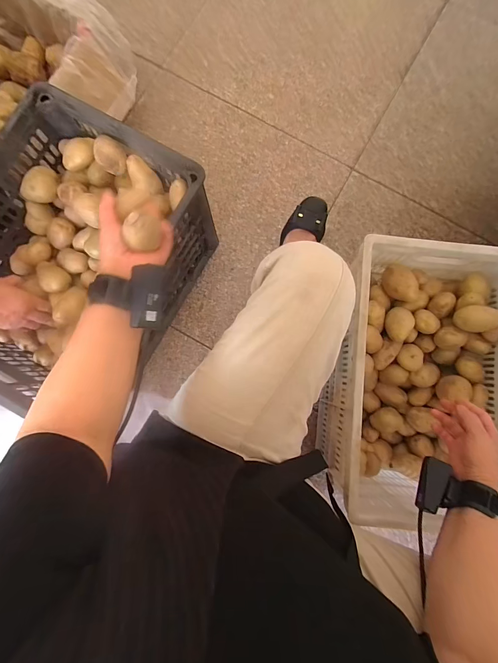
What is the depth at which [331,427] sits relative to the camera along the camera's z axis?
0.640 meters

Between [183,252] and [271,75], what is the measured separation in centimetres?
63.4

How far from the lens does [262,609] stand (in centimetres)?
34.6

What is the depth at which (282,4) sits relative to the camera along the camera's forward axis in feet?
2.947

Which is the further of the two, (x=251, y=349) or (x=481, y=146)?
(x=481, y=146)

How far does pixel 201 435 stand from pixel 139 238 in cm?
25.0

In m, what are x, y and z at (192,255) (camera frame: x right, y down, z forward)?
(-0.128, -0.171, 0.713)

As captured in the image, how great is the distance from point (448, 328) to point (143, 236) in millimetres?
561

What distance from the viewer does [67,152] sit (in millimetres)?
585

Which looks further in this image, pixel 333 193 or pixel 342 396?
pixel 333 193

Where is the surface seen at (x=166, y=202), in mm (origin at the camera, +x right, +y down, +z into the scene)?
(-154, -240, 588)

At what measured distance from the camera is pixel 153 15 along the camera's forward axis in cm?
89.4

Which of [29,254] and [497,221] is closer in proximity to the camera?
[29,254]

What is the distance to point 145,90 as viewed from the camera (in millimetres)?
876

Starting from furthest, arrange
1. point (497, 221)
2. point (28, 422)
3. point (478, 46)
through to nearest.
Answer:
point (478, 46) > point (497, 221) > point (28, 422)

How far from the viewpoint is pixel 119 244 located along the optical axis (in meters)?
0.383

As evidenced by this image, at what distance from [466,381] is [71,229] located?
32.21 inches

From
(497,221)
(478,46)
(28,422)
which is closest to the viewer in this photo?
(28,422)

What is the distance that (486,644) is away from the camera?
0.992ft

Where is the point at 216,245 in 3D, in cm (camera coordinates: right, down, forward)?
(-8.2, -21.7, 79.5)

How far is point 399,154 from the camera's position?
0.862 meters

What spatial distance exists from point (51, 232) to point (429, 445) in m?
0.899

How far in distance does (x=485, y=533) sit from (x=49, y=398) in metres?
0.508
